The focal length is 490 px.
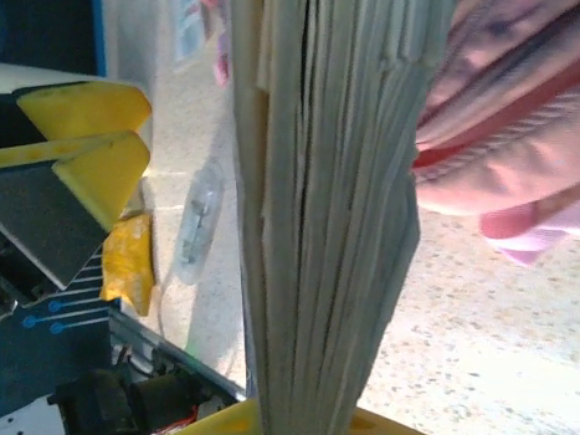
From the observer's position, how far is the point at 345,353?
60mm

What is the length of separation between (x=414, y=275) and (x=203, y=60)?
31.8 centimetres

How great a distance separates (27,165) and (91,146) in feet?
0.079

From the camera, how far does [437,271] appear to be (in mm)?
285

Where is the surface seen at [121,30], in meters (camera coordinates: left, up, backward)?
(0.233, 0.257, -0.680)

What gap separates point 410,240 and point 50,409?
0.514 metres

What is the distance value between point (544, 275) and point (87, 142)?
21.7 cm

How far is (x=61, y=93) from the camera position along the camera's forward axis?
0.814ft

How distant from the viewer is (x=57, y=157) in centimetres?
18.5

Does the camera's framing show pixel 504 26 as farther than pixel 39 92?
No

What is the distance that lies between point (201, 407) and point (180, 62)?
0.383 metres

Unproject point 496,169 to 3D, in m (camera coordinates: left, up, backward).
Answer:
(-0.080, 0.018, -0.190)

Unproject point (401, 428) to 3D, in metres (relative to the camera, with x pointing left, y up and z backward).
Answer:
(-0.018, -0.034, -0.076)

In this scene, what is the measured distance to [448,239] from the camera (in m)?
0.278

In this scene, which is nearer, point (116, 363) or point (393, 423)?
point (393, 423)

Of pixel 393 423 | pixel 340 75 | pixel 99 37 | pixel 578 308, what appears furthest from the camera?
pixel 99 37

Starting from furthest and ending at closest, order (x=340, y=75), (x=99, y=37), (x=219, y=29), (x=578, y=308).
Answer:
(x=99, y=37) → (x=219, y=29) → (x=578, y=308) → (x=340, y=75)

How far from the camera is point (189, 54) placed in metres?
0.515

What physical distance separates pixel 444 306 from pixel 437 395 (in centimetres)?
5.7

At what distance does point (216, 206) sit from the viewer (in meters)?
0.484

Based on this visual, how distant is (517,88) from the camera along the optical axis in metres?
0.174

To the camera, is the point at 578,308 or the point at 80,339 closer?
the point at 578,308

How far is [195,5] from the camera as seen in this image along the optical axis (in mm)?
484
